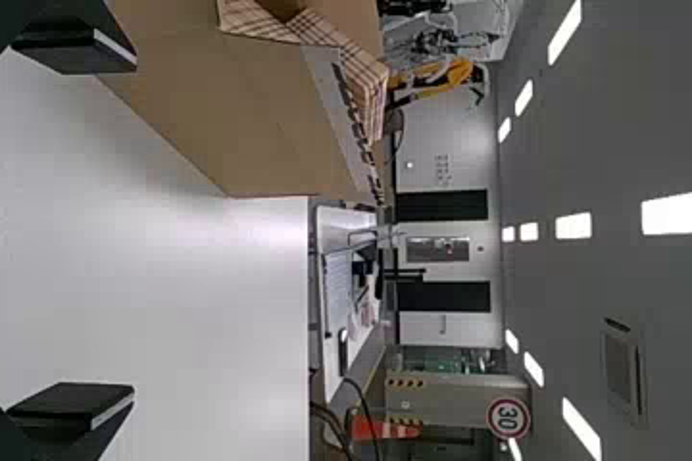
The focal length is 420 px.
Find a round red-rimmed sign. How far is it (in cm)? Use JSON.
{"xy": [510, 415], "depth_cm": 454.1}
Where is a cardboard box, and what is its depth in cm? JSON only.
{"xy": [283, 139], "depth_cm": 34.7}
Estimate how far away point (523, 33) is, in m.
7.132
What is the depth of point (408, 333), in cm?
1041.7
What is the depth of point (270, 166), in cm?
39.9
